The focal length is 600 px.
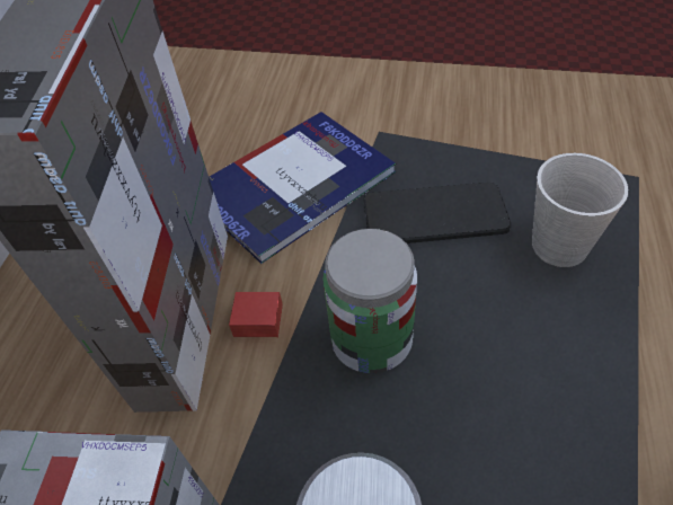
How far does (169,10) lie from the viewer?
236.4 cm

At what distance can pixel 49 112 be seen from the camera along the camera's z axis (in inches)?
11.33

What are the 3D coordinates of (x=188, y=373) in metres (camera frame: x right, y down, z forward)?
(-0.117, 0.097, 0.486)

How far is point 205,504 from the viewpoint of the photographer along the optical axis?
0.380m

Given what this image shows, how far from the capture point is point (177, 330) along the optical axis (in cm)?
46.2

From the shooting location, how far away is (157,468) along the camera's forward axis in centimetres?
30.6

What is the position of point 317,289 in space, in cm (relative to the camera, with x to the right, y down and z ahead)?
(-1.8, 3.5, 57.4)

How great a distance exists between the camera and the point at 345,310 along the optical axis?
1.454ft

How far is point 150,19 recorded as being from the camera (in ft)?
1.379

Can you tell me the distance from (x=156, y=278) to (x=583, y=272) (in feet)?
1.289

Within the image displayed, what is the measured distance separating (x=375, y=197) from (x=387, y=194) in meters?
0.013

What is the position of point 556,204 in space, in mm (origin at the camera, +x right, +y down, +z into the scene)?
(191, -42, 506)

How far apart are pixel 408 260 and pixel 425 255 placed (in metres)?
0.153

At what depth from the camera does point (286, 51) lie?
2.149 meters

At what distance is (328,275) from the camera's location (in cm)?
44.1
